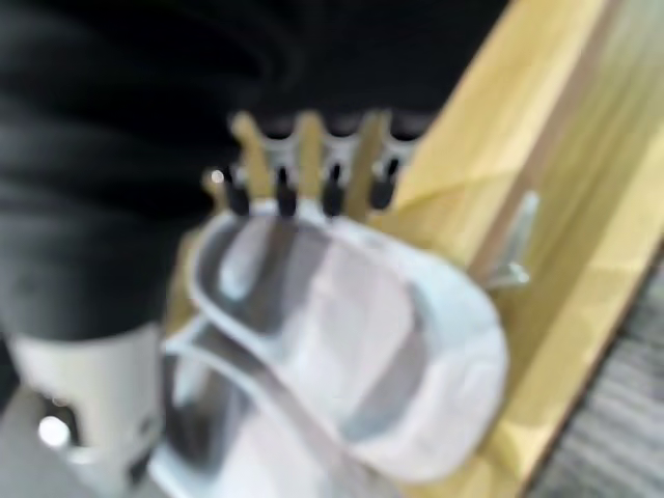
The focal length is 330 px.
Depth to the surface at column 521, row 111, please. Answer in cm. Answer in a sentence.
Looking through the camera, the surface at column 521, row 111 is about 19.8 cm away.
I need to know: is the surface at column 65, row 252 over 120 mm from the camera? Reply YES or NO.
NO
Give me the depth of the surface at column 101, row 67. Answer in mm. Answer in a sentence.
The surface at column 101, row 67 is at a depth of 46 mm.
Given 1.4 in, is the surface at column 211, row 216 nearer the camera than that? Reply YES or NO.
NO
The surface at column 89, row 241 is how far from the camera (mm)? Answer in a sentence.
The surface at column 89, row 241 is at a depth of 63 mm.
